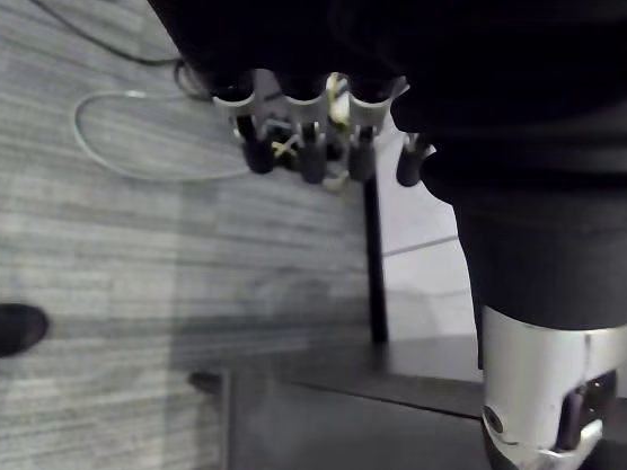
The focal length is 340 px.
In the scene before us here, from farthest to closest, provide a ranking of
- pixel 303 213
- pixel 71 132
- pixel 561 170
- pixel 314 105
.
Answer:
pixel 303 213, pixel 71 132, pixel 314 105, pixel 561 170

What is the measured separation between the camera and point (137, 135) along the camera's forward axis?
0.627 metres

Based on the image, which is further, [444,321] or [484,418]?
[444,321]

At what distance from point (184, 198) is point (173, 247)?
0.094 meters

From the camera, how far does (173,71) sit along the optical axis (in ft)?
2.271

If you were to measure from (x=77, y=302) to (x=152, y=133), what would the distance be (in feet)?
1.030

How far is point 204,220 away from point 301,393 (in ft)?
1.544

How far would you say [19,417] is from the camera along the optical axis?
0.457 m

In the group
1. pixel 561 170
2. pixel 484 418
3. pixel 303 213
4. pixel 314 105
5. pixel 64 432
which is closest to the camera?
pixel 561 170

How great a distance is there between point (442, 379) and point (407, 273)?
61.8cm

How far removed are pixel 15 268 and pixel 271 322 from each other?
401 millimetres

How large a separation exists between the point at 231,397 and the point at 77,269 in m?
0.341

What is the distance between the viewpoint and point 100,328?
530 mm

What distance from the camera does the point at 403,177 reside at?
0.164m

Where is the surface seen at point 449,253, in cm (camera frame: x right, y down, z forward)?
(28.1, 3.8, 67.5)

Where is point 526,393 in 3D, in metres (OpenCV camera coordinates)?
(0.039, 0.029, 0.058)

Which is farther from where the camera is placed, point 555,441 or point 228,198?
point 228,198

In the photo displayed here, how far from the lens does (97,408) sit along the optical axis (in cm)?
50.4

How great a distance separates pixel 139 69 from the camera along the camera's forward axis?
0.657 meters

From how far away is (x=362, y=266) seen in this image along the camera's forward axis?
0.851 m

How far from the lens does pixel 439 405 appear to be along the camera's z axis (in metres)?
0.158

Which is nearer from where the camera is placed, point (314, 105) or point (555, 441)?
point (555, 441)

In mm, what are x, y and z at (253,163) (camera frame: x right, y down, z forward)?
(-32, -38, 186)
